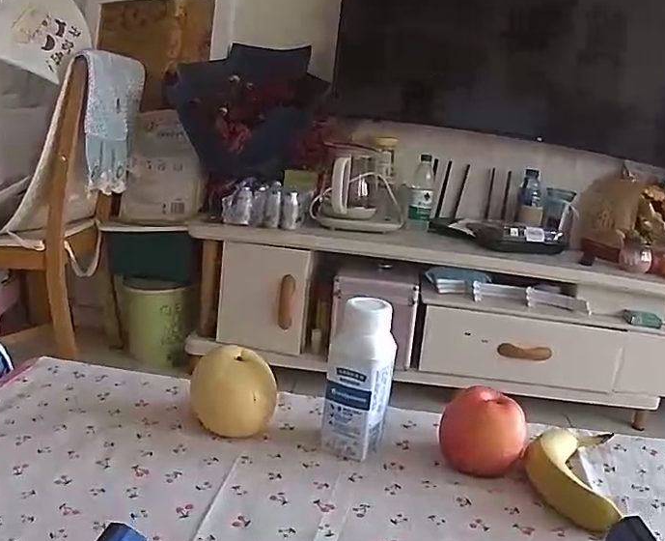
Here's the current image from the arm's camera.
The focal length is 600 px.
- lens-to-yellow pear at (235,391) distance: 50.2 cm.
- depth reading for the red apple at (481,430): 47.2 cm.
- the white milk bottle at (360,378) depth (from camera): 48.1 cm.
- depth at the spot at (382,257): 164.9 cm.
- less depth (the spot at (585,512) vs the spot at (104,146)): The spot at (585,512).
